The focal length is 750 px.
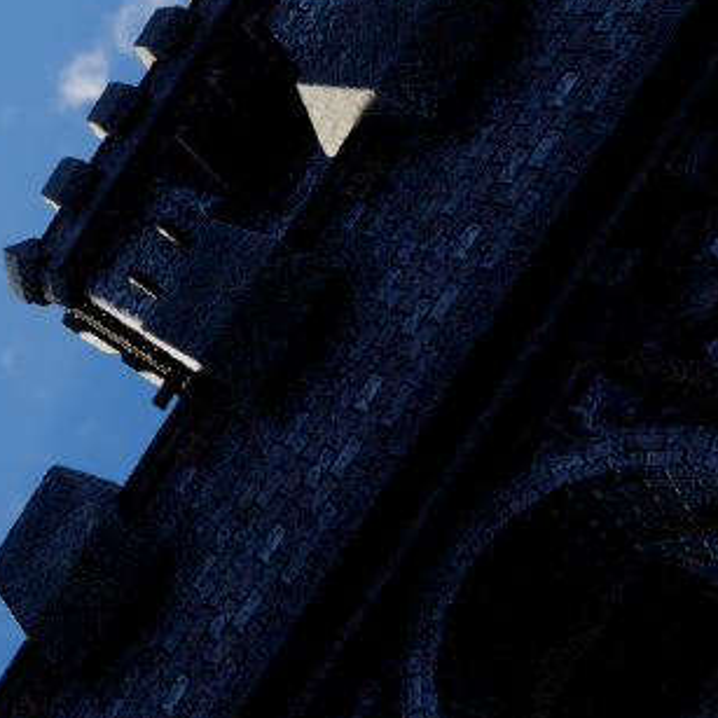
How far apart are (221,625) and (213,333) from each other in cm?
265

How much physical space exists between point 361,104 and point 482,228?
2067mm

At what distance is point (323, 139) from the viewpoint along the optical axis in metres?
8.94

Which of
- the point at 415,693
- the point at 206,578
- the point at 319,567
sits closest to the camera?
the point at 415,693

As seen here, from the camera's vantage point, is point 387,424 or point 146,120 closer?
point 387,424

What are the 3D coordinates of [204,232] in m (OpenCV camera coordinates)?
(-1.62, -1.26, 7.75)

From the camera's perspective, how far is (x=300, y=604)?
5.59 m

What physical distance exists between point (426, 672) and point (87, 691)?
10.6 feet

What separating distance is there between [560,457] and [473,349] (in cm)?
103

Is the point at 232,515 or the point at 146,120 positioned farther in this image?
the point at 146,120

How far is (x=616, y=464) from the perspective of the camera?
5.43 meters

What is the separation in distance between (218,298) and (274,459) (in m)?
1.69

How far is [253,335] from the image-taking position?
22.3 ft

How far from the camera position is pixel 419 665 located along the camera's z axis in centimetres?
537

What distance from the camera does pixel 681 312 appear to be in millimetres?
5699

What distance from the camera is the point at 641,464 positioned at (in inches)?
210

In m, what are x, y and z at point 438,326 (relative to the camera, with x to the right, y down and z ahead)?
(0.61, -0.23, 6.30)

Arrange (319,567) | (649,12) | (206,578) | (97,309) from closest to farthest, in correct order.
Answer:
(319,567) < (206,578) < (649,12) < (97,309)

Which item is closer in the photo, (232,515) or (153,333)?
(232,515)

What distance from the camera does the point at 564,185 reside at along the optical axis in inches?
250

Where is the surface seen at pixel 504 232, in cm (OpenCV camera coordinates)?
(112, -97, 643)

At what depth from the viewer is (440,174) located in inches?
281

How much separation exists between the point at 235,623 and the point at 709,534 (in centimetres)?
393
